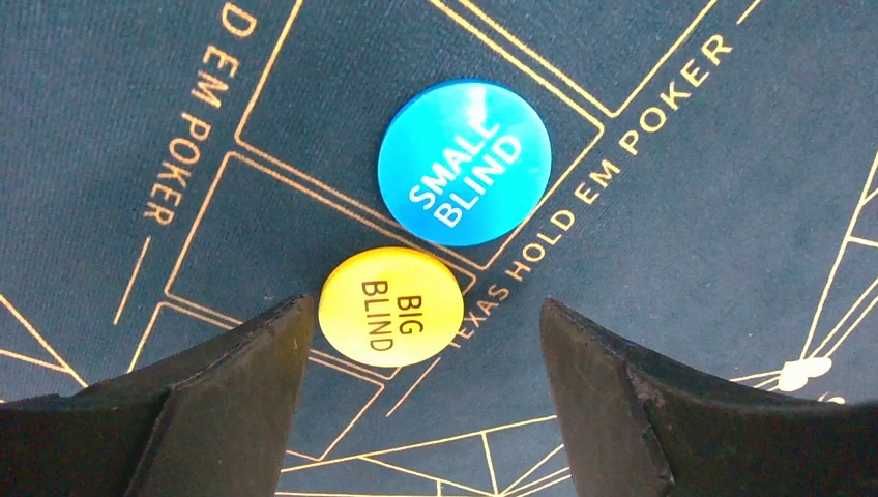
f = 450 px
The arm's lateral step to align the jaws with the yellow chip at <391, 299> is 1.1 cm left.
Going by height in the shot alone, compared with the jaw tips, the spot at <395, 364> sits lower.
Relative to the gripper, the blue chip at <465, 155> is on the right.
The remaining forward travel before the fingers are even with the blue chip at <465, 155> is 1.9 cm.
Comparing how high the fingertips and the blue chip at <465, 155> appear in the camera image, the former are lower.
